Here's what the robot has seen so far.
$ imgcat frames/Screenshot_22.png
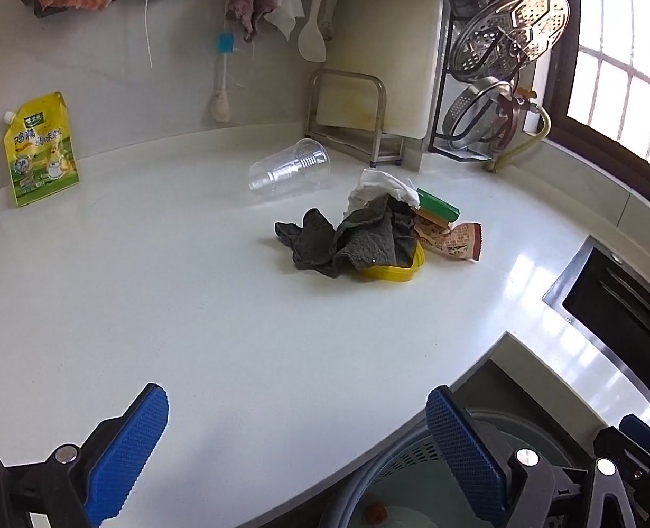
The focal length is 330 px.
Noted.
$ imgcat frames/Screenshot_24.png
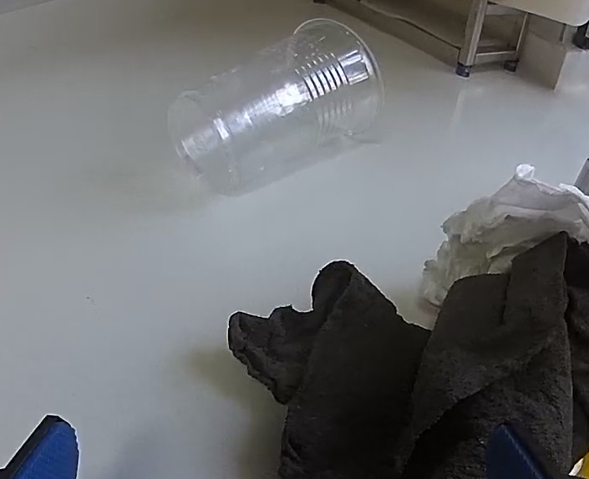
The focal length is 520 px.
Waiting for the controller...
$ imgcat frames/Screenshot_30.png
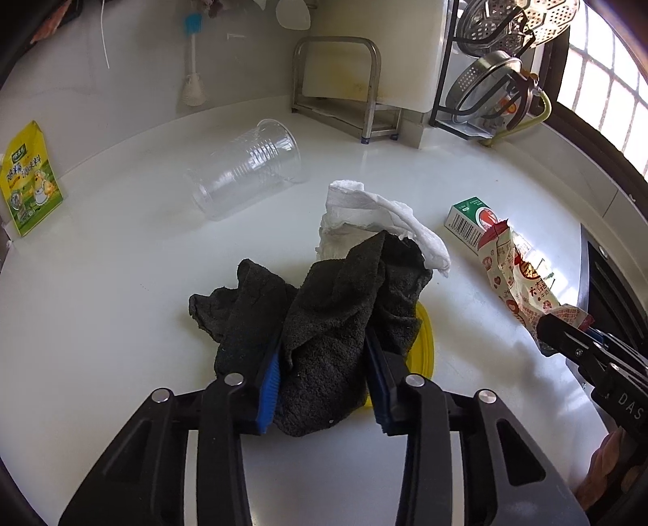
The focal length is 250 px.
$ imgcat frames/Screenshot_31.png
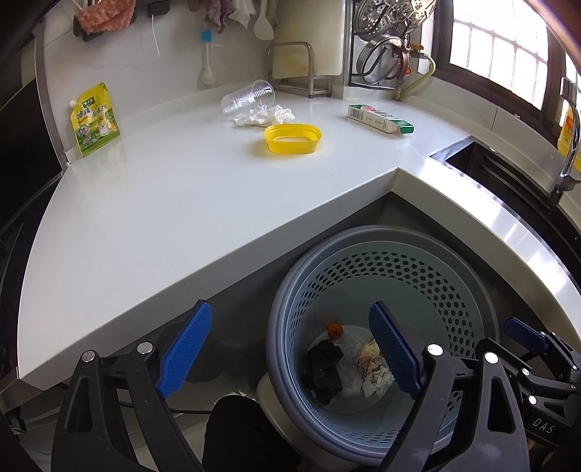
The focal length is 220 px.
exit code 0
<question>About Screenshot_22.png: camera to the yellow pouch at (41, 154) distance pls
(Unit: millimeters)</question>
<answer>364 millimeters</answer>
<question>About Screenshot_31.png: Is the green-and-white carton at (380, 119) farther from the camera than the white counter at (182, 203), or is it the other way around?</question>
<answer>the green-and-white carton</answer>
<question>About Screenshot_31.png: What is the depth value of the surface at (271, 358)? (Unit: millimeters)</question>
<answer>166 millimeters</answer>
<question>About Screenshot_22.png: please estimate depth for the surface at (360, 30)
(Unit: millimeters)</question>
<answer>522 millimeters</answer>
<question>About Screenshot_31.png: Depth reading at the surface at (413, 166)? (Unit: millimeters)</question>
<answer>249 millimeters</answer>
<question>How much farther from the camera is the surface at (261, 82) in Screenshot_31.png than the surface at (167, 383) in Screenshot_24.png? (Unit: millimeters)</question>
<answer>202 millimeters</answer>
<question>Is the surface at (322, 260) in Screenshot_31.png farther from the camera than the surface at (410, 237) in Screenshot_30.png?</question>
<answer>yes</answer>
